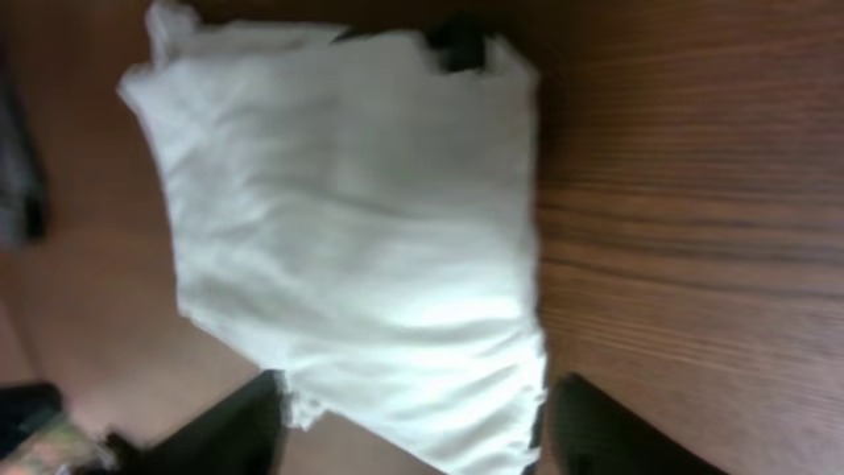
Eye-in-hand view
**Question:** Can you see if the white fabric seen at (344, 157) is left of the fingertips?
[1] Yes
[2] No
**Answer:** [1] Yes

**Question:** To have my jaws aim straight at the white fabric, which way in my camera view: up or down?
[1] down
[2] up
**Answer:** [2] up

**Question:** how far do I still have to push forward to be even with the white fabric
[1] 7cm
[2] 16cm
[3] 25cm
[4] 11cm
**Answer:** [1] 7cm

